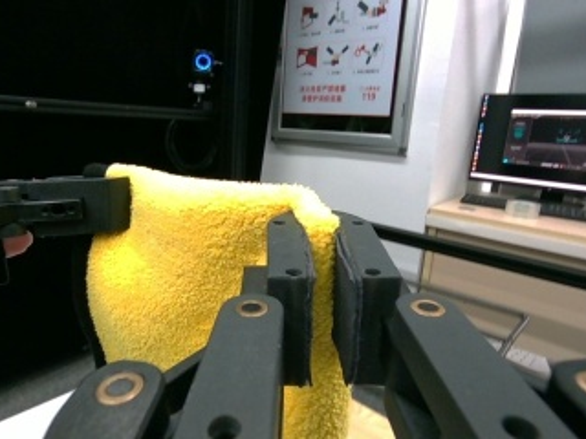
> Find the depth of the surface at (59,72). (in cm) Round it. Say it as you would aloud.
one hundred seventeen centimetres
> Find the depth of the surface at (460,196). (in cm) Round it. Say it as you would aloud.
one hundred seventy centimetres
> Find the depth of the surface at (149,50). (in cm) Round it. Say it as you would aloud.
one hundred thirty-eight centimetres
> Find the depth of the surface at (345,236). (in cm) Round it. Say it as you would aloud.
ten centimetres
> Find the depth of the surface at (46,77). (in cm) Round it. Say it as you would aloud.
one hundred fourteen centimetres
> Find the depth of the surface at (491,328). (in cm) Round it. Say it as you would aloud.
one hundred forty centimetres
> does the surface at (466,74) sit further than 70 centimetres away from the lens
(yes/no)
yes
